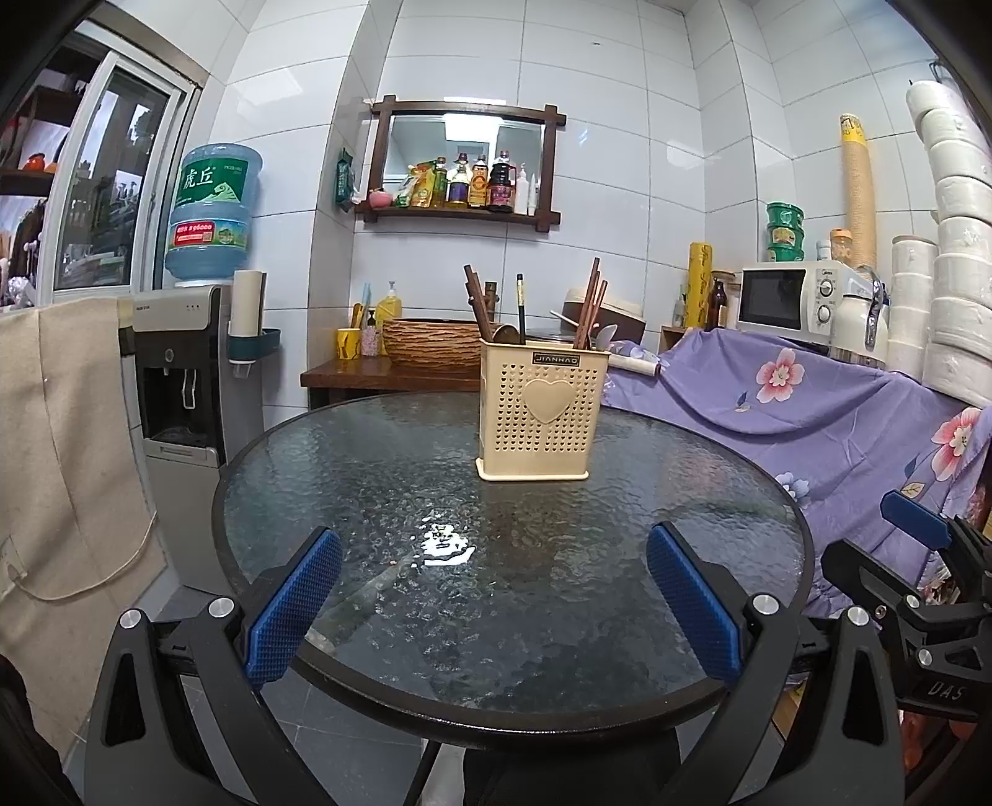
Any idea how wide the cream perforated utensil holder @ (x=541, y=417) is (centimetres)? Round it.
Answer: 14 centimetres
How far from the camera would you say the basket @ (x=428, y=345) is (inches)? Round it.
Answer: 40 inches
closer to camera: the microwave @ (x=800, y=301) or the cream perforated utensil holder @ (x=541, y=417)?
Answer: the cream perforated utensil holder
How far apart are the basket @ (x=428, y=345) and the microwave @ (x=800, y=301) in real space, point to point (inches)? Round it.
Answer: 43 inches
